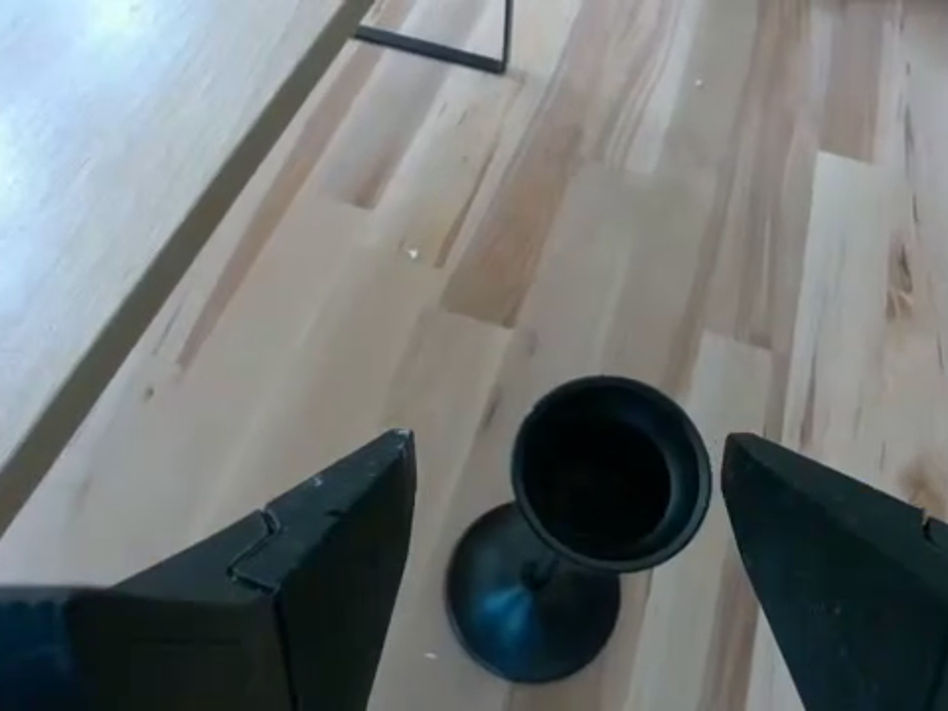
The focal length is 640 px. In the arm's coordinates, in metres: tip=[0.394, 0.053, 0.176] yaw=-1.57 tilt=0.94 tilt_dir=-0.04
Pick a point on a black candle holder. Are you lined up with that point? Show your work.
Black candle holder: at (607, 474)
Going straight down, the gripper lands at: (565, 494)
Error right in the image: about 0.008 m
Error up in the image: about 0.004 m
Image right, in the arm's axes = (cos(yaw), sin(yaw)) = (cos(-1.57), sin(-1.57)) = (0.001, -1.000)
Image up, in the arm's axes = (-sin(yaw), cos(yaw)) = (1.000, 0.001)
Move = error right * image right + error up * image up = 0.008 * (0.001, -1.000) + 0.004 * (1.000, 0.001) = (0.004, -0.008) m
Goal = tip + move = (0.394, 0.053) + (0.004, -0.008) = (0.398, 0.045) m
Length of the move = sqrt(0.004^2 + (-0.008)^2) = 0.009 m
Lined up (within 0.02 m)? 0.009 < 0.02, so yes
